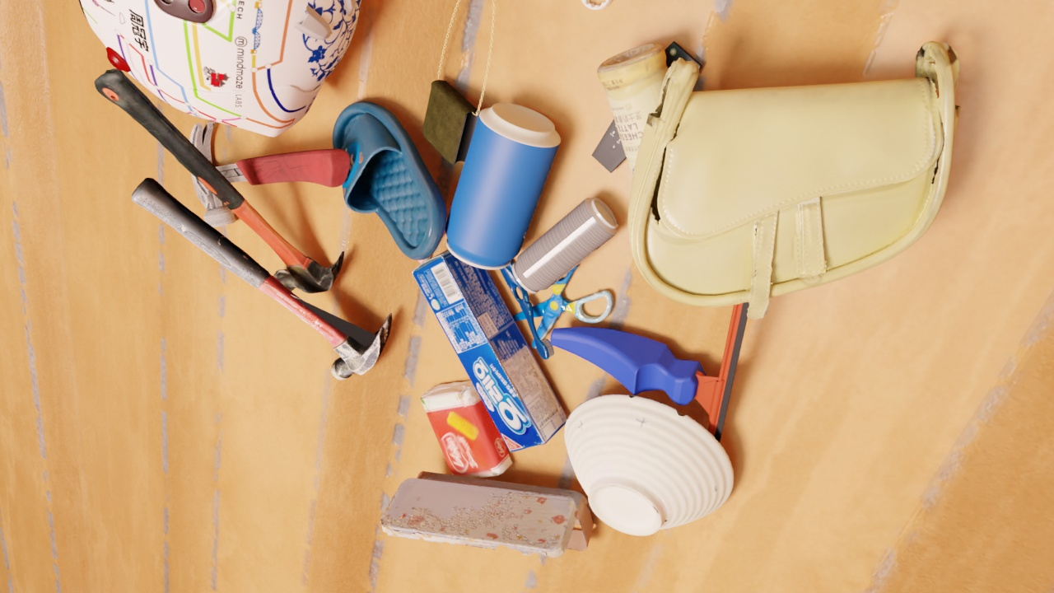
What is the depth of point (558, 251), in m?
0.705
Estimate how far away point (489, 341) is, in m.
0.778
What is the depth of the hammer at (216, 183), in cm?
82.1
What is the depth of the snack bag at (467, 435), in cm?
88.7
